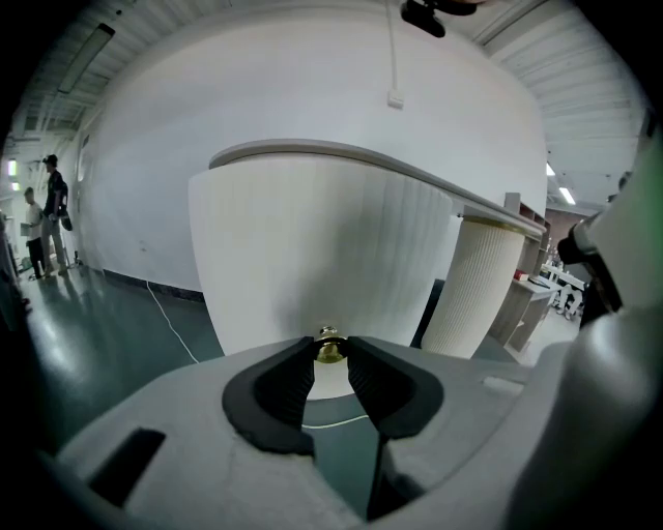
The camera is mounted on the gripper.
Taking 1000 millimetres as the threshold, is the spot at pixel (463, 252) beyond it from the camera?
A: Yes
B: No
B
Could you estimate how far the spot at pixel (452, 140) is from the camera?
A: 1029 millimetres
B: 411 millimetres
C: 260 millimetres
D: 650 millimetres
D
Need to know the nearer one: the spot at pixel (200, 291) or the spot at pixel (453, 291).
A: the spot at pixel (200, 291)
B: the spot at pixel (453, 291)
B
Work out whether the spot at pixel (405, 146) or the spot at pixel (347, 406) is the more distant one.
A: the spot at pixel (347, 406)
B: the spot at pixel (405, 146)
B
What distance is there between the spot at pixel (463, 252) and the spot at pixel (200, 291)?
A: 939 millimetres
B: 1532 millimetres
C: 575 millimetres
B
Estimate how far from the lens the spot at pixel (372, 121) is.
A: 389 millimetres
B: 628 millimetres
B
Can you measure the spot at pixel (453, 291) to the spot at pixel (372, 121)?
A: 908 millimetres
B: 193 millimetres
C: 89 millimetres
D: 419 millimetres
A
